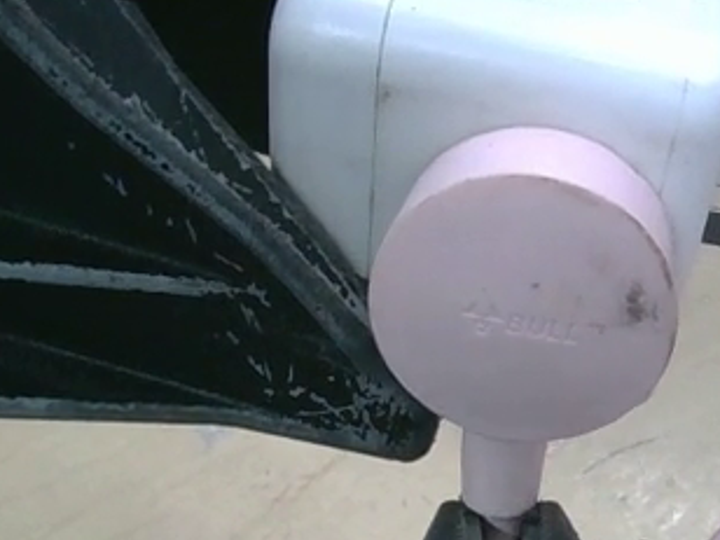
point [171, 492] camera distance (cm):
39.1
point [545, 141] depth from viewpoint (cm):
10.7
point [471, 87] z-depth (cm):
11.2
